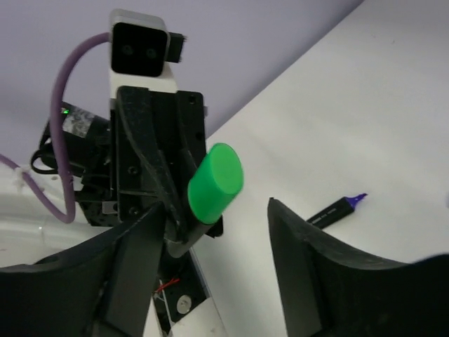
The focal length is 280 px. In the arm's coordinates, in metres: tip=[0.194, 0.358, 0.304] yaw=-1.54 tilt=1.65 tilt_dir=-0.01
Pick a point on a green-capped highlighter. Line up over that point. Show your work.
Green-capped highlighter: pixel (215, 184)
Going straight down, the gripper lands at: (216, 206)
Error right in the picture ≈ 0.019 m
Error up in the picture ≈ -0.015 m, after correcting for the viewing angle (in raw pixels, the point is above the landing spot)
Picture right, in the arm's axes = (cos(yaw), sin(yaw)) = (cos(-1.54), sin(-1.54)) = (0.031, -1.000)
Picture up, in the arm's axes = (-sin(yaw), cos(yaw)) = (1.000, 0.031)
Move = error right × picture right + error up × picture up = 0.019 × (0.031, -1.000) + (-0.015) × (1.000, 0.031) = (-0.014, -0.019) m
New position = tip + move = (0.194, 0.358) + (-0.014, -0.019) = (0.180, 0.339) m
Distance to move = √((-0.014)² + (-0.019)²) = 0.024 m
Lined up to begin with (within 0.02 m)? 0.024 ≥ 0.02, so no
